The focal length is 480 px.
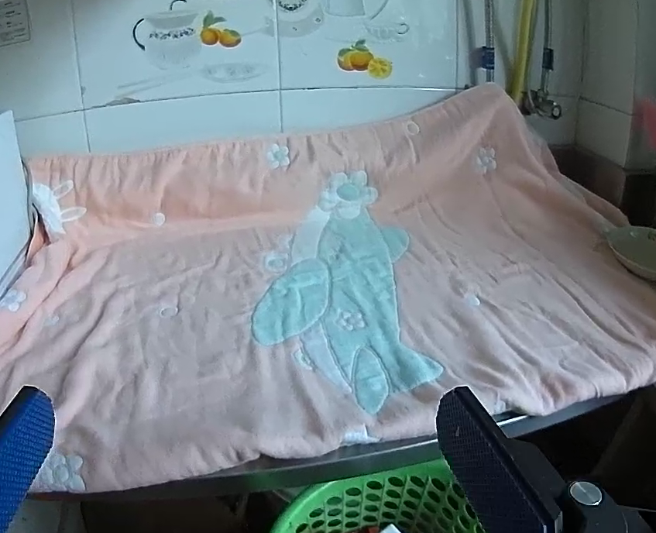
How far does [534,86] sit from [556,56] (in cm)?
9.2

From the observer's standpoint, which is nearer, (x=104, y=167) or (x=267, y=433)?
(x=267, y=433)

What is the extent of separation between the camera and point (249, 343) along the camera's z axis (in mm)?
515

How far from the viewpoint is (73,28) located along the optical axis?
23.71 inches

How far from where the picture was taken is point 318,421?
0.400 m

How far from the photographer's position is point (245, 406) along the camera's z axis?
42.4 cm

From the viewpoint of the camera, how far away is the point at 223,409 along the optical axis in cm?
41.8

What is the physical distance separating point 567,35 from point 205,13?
70.7cm

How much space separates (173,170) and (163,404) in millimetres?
422

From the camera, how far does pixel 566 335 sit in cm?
53.4

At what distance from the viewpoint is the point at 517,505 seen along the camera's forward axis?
0.075m

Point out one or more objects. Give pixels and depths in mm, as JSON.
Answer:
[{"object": "blanket-draped counter", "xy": [320, 299], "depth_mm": 602}]

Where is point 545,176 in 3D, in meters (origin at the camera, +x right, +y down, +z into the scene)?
(0.386, -0.152, 0.766)

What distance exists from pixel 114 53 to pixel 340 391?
602 mm

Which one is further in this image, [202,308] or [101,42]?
[101,42]

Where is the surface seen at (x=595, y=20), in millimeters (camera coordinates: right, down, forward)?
(573, -485, 771)

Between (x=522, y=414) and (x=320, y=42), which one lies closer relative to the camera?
(x=522, y=414)

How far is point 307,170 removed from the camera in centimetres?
77.0
